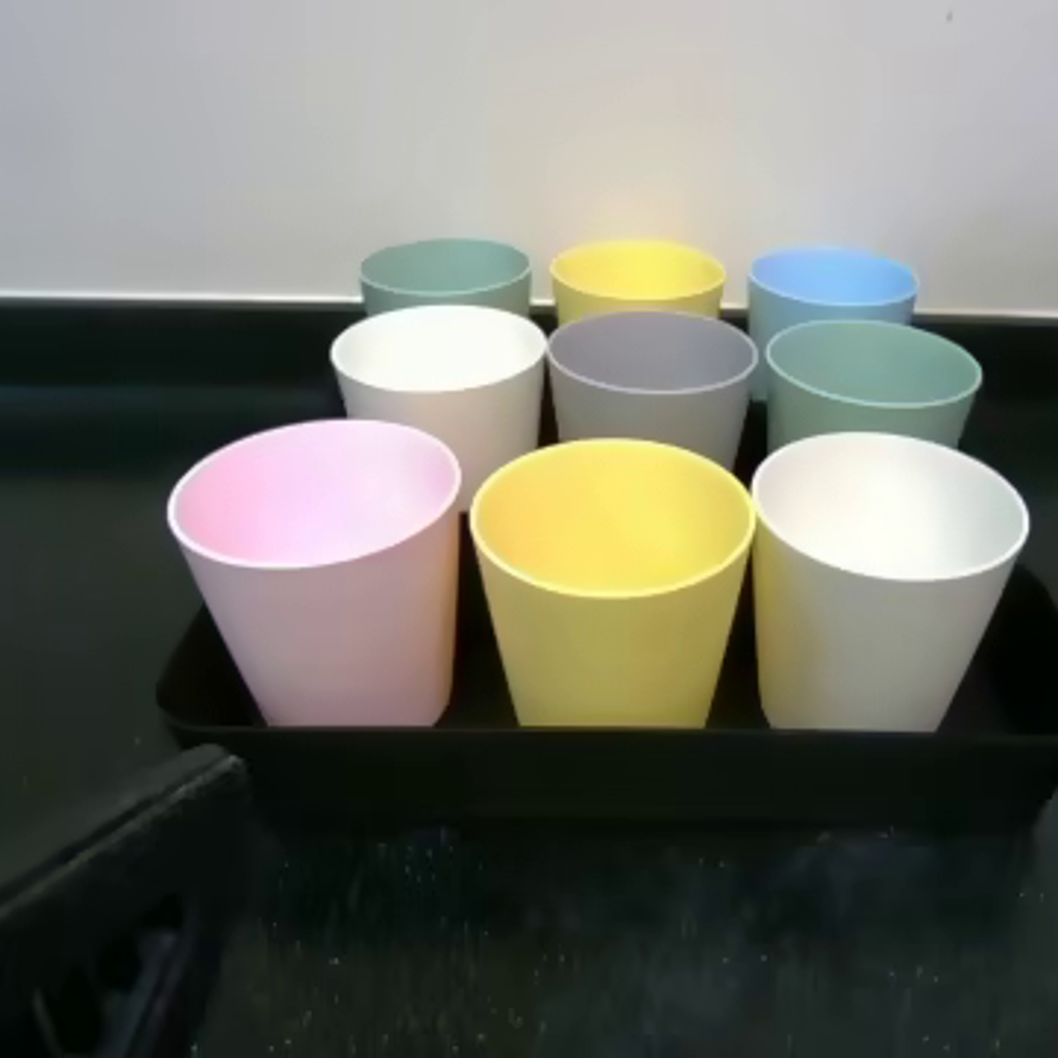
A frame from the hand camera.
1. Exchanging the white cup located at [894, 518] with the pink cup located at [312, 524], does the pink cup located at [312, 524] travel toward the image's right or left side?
Right.
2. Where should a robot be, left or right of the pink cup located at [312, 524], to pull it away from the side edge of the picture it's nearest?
Right.
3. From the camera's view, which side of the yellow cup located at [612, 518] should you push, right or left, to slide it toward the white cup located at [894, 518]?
Left.
